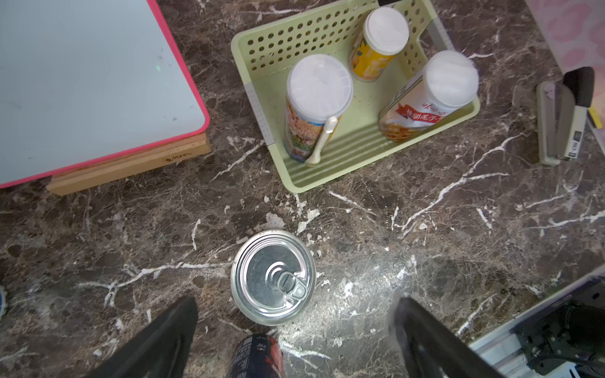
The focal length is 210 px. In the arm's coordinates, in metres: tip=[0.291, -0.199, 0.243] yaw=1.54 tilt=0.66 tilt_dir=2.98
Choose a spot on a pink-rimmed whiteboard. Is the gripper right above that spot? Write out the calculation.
Pink-rimmed whiteboard: pixel (99, 95)
Going straight down, the gripper lands at: (283, 265)
Error right in the image ≈ -0.181 m
Error up in the image ≈ 0.154 m
Image right, in the arm's axes = (cos(yaw), sin(yaw)) = (cos(1.54), sin(1.54)) = (0.031, 1.000)
Image up, in the arm's axes = (-sin(yaw), cos(yaw)) = (-1.000, 0.031)
Move = error right × image right + error up × image up = -0.181 × (0.031, 1.000) + 0.154 × (-1.000, 0.031) = (-0.160, -0.176) m
Goal = tip + move = (0.291, -0.199) + (-0.160, -0.176) = (0.131, -0.375) m
Length of the move = √((-0.160)² + (-0.176)²) = 0.238 m
Lined up (within 0.02 m)? 0.238 ≥ 0.02, so no
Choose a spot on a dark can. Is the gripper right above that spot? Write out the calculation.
Dark can: pixel (257, 355)
Going straight down, the gripper lands at: (283, 265)
Error right in the image ≈ -0.028 m
Error up in the image ≈ -0.103 m
Image right, in the arm's axes = (cos(yaw), sin(yaw)) = (cos(1.54), sin(1.54)) = (0.031, 1.000)
Image up, in the arm's axes = (-sin(yaw), cos(yaw)) = (-1.000, 0.031)
Move = error right × image right + error up × image up = -0.028 × (0.031, 1.000) + (-0.103) × (-1.000, 0.031) = (0.102, -0.031) m
Goal = tip + move = (0.291, -0.199) + (0.102, -0.031) = (0.393, -0.230) m
Length of the move = √(0.102² + (-0.031)²) = 0.107 m
Lined up (within 0.02 m)? 0.107 ≥ 0.02, so no
